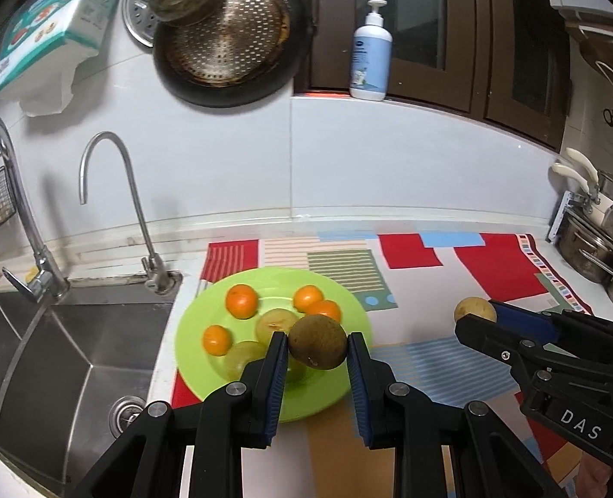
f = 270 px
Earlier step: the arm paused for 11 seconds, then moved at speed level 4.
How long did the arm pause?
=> 11 seconds
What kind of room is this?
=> a kitchen
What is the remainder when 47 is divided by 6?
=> The remainder is 5.
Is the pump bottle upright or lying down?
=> upright
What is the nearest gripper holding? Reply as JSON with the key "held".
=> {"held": "brown round fruit"}
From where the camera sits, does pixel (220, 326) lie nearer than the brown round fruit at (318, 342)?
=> no
